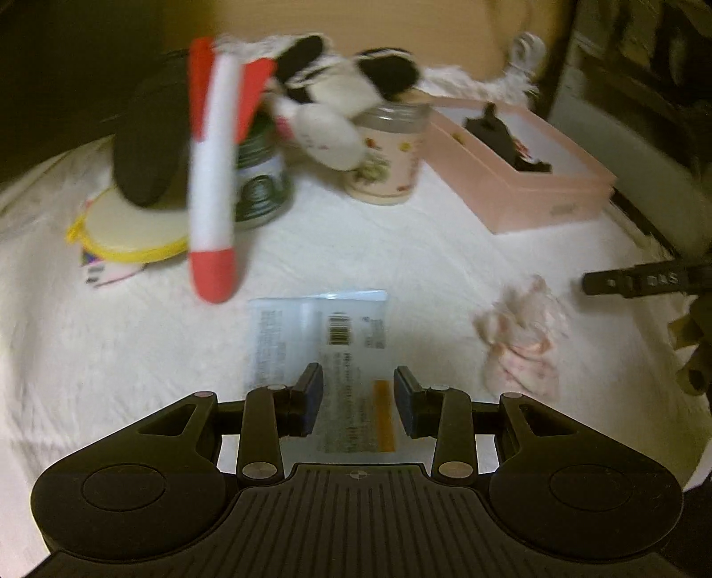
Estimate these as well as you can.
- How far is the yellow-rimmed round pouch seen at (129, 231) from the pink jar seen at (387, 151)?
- about 21.8 centimetres
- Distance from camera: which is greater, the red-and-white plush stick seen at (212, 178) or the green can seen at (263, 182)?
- the green can
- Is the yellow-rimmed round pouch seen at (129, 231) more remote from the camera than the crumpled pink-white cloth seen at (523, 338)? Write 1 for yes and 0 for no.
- 1
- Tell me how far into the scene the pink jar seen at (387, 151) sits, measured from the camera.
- about 26.3 centimetres
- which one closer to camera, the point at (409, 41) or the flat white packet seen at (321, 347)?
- the flat white packet seen at (321, 347)
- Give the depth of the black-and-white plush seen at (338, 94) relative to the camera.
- about 22.1 centimetres
